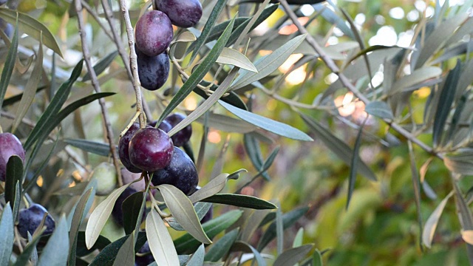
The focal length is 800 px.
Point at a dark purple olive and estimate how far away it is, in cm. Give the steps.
Location: (178, 173)
Edges: (154, 171), (198, 176)
Apparent span = √((198 − 154)² + (176 − 171)²) = 44 px
Physical span ≈ 2.0 cm
Depth = focal length × physical span ÷ apparent span = 800 × 2.0 ÷ 44 = 36.4 cm
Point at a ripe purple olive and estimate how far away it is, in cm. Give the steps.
Location: (126, 148)
Edges: (128, 170), (134, 123)
Apparent span = √((134 − 128)² + (170 − 123)²) = 47 px
Physical span ≈ 2.2 cm
Depth = focal length × physical span ÷ apparent span = 800 × 2.2 ÷ 47 = 37.4 cm
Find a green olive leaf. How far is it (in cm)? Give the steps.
Location: (101, 216)
Edges: (86, 245), (131, 182)
Apparent span = √((131 − 86)² + (245 − 182)²) = 77 px
Physical span ≈ 3.4 cm
Depth = focal length × physical span ÷ apparent span = 800 × 3.4 ÷ 77 = 35.3 cm
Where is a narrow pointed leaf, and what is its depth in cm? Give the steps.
Location: (198, 72)
Edges: (158, 123), (233, 20)
Apparent span = √((233 − 158)² + (123 − 20)²) = 127 px
Physical span ≈ 5.7 cm
Depth = focal length × physical span ÷ apparent span = 800 × 5.7 ÷ 127 = 35.9 cm
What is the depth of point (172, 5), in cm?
39.2
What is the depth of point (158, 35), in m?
0.381
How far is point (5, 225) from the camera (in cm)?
33.3
